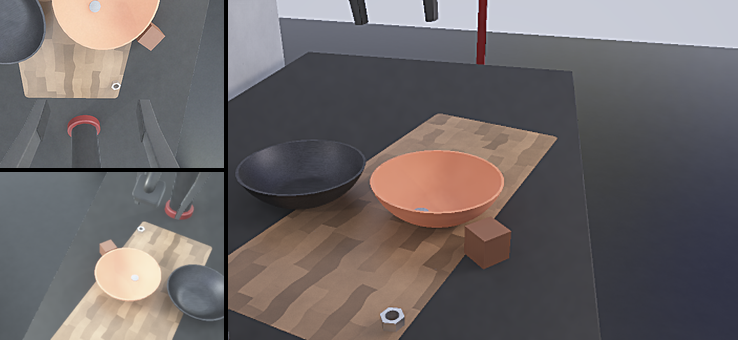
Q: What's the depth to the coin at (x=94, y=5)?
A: 12.3 inches
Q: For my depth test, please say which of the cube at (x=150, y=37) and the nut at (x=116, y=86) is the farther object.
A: the nut
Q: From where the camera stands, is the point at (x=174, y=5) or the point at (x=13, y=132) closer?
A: the point at (x=174, y=5)
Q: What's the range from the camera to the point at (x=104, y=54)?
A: 15.1 inches
